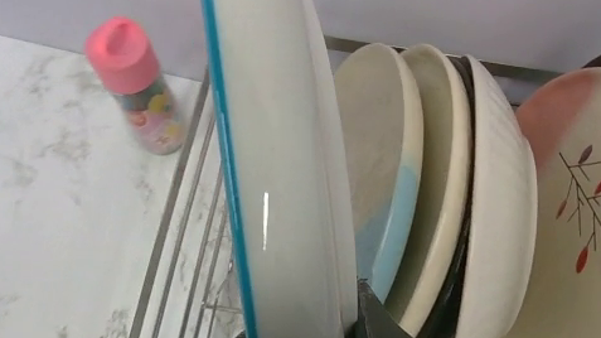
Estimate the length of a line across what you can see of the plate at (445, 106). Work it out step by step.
True size ≈ 13.7 cm
Opposite edges: (421, 327), (439, 52)
Size in the image = sqrt((439 - 421)^2 + (327 - 52)^2) = 276 px
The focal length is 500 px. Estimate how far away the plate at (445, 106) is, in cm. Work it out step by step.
Depth = focal length * true size / size in the image = 500 * 13.7 / 276 = 24.8 cm
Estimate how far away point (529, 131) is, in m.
0.324
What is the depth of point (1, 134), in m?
0.435
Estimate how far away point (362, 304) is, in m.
0.119
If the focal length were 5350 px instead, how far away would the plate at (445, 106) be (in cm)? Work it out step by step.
Depth = focal length * true size / size in the image = 5350 * 13.7 / 276 = 265.6 cm
